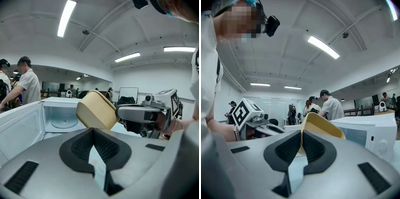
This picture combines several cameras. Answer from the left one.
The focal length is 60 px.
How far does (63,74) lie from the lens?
508.4 centimetres

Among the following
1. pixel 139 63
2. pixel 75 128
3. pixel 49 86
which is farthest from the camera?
pixel 49 86

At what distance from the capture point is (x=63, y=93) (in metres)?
3.474

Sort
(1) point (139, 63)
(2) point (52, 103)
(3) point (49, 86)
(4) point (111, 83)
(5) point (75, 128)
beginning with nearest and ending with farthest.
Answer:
(2) point (52, 103) < (5) point (75, 128) < (1) point (139, 63) < (4) point (111, 83) < (3) point (49, 86)

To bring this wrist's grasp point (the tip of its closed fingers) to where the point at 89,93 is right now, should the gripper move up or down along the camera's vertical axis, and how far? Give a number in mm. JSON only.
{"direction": "up", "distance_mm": 68}

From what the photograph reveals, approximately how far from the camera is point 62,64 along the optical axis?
217.3cm

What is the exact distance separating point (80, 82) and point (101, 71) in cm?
311.2

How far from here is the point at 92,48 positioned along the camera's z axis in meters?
2.477

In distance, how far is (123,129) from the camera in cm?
58.0

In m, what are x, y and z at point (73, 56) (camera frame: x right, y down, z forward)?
(-1.272, -2.188, 2.426)

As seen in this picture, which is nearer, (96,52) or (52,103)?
(52,103)

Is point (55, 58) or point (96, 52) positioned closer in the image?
point (55, 58)

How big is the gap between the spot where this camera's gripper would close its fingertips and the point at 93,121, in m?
0.018

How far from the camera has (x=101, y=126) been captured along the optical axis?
121 millimetres

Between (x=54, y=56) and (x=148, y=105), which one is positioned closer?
(x=148, y=105)

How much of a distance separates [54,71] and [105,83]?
5.041 metres

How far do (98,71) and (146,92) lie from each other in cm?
301.8

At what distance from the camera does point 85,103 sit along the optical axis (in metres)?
0.118

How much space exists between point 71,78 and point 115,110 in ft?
20.887

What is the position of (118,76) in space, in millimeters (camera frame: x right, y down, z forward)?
(1408, -1666, 4034)

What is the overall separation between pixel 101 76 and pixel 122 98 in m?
2.383

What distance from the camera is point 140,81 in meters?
2.952

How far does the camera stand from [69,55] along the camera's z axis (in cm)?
228.8

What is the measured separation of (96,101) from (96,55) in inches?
155.64

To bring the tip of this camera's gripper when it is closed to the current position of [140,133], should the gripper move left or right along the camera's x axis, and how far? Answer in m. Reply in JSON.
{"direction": "right", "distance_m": 0.132}

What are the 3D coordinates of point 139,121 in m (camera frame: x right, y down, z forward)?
(0.088, 0.047, 0.112)

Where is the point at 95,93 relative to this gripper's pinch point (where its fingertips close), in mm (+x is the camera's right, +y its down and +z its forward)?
(-7, -67, 23)
